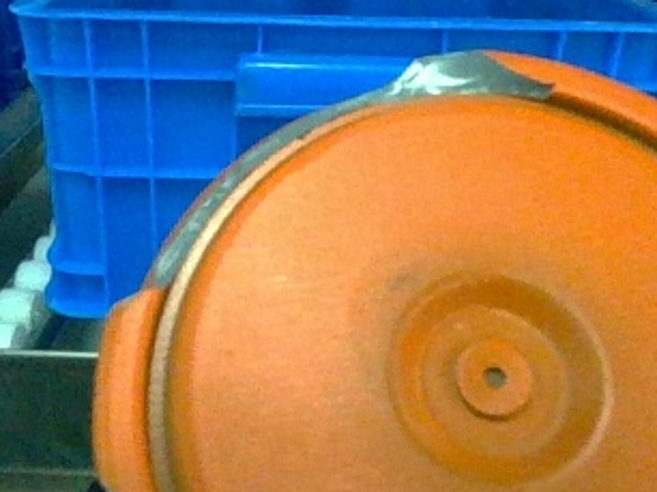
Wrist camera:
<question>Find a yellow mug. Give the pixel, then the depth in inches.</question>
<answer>This image doesn't seem to have a yellow mug in it.</answer>
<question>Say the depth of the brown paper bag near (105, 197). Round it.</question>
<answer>I can't answer that: there isn't a brown paper bag in the photo.</answer>
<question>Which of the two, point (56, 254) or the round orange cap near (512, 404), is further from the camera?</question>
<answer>The farther one is point (56, 254).</answer>
